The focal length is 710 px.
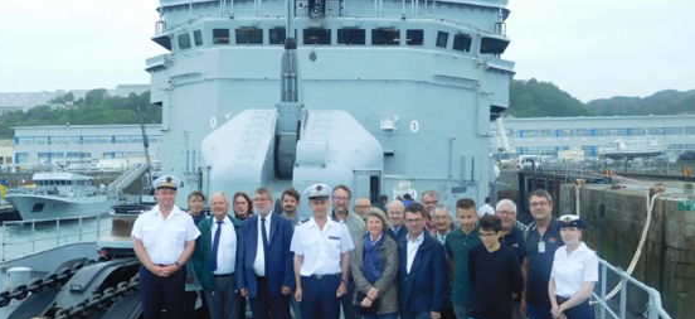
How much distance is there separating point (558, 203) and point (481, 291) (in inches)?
817

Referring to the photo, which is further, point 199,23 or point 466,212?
point 199,23

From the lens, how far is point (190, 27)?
47.9 ft

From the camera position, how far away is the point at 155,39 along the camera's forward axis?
19562 millimetres

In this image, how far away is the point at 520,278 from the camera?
4.79 meters

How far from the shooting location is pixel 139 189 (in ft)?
160

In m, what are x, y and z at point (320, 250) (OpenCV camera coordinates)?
(-0.20, 0.68, 5.30)

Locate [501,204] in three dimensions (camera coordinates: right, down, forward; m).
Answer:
(1.17, 0.34, 5.34)

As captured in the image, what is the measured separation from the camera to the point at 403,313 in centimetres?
525

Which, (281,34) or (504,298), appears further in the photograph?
(281,34)

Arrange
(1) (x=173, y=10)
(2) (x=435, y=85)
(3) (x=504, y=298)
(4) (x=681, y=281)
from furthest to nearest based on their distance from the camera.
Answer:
(1) (x=173, y=10) → (2) (x=435, y=85) → (4) (x=681, y=281) → (3) (x=504, y=298)

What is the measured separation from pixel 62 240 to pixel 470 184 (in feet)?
65.6

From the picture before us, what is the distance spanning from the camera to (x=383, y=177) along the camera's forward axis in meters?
10.3

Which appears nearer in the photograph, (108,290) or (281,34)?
(108,290)

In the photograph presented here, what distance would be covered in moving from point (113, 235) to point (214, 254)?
178 centimetres

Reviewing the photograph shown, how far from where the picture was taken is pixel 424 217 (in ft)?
18.3

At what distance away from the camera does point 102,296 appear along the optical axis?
5.67 metres

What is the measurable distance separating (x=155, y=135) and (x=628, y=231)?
47.5 metres

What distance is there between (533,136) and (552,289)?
61.5m

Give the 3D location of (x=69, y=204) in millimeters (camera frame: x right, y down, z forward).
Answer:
(-15587, 2545, 39704)

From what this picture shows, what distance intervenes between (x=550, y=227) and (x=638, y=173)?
32.4 m

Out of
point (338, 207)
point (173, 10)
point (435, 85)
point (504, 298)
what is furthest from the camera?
point (173, 10)

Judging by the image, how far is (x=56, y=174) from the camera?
136 ft
